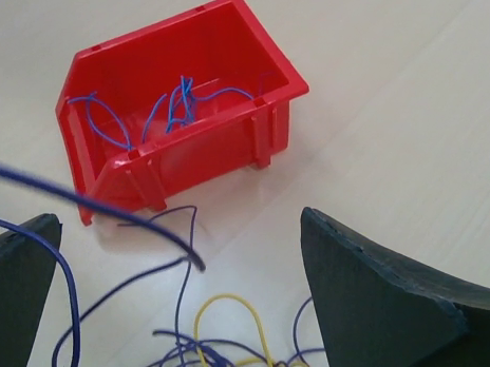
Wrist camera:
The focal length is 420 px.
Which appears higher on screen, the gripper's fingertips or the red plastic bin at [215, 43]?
the red plastic bin at [215, 43]
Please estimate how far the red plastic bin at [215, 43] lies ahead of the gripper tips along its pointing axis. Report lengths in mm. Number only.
228
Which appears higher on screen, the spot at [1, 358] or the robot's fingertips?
the robot's fingertips
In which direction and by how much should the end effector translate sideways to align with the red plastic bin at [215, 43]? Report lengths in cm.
2.6 right
